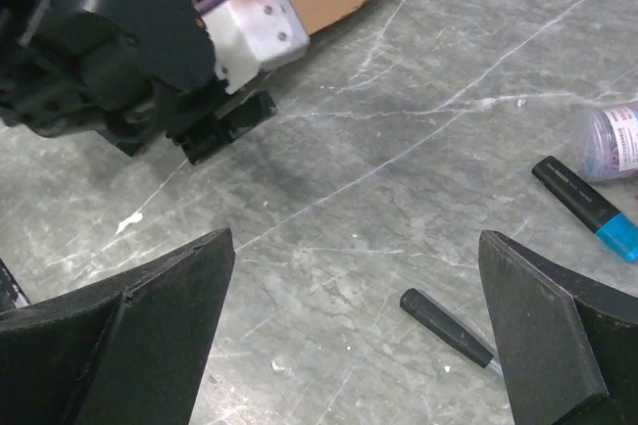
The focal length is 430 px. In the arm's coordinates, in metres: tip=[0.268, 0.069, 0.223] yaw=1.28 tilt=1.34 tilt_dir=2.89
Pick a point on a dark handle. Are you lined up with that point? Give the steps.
Dark handle: pixel (415, 303)
Where the gripper would land if lowered vertically: (419, 332)
Gap right in the picture ≈ -0.001 m
Gap up in the picture ≈ 0.021 m
Picture right, in the arm's axes = (cos(yaw), sin(yaw)) = (cos(1.28), sin(1.28)) = (0.287, 0.958)
Picture up, in the arm's axes = (-sin(yaw), cos(yaw)) = (-0.958, 0.287)
Move = gap right × picture right + gap up × picture up = -0.001 × (0.287, 0.958) + 0.021 × (-0.958, 0.287) = (-0.020, 0.005) m
New position = tip + move = (0.268, 0.069) + (-0.020, 0.005) = (0.248, 0.074) m
Distance to move = √((-0.020)² + 0.005²) = 0.021 m
Lined up (within 0.02 m)? 0.021 ≥ 0.02, so no
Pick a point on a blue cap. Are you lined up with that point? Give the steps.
Blue cap: pixel (622, 236)
Where the gripper would land if lowered vertically: (419, 332)
Gap right in the picture ≈ 0.161 m
Gap up in the picture ≈ 0.063 m
Picture right, in the arm's axes = (cos(yaw), sin(yaw)) = (cos(1.28), sin(1.28)) = (0.287, 0.958)
Picture up, in the arm's axes = (-sin(yaw), cos(yaw)) = (-0.958, 0.287)
Move = gap right × picture right + gap up × picture up = 0.161 × (0.287, 0.958) + 0.063 × (-0.958, 0.287) = (-0.014, 0.172) m
New position = tip + move = (0.268, 0.069) + (-0.014, 0.172) = (0.254, 0.241) m
Distance to move = √((-0.014)² + 0.172²) = 0.173 m
Lined up (within 0.02 m)? 0.173 ≥ 0.02, so no
